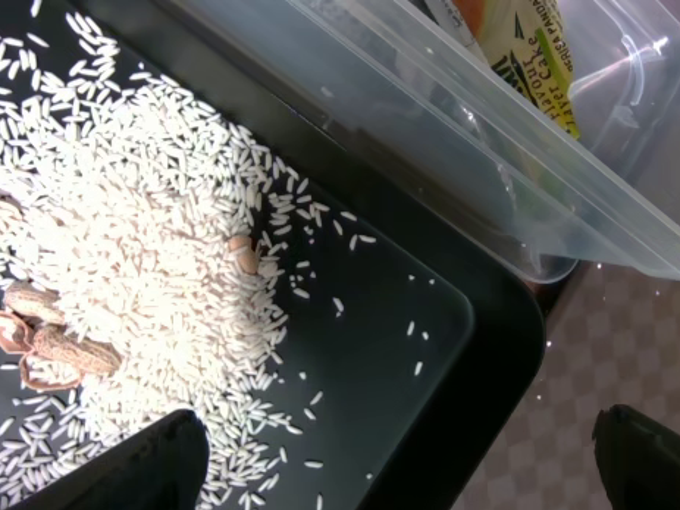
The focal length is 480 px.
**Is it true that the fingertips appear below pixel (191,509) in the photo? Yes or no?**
no

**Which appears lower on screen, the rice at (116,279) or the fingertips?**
the fingertips

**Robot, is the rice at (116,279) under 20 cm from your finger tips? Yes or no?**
yes

